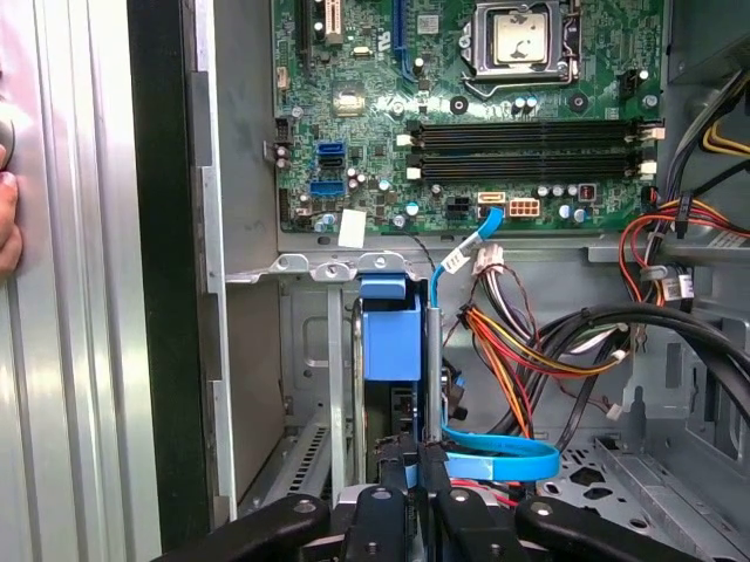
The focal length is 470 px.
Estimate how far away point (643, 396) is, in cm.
26.8
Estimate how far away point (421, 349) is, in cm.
17.9
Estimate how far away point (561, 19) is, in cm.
28.9
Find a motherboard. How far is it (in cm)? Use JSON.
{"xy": [428, 114], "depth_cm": 30.3}
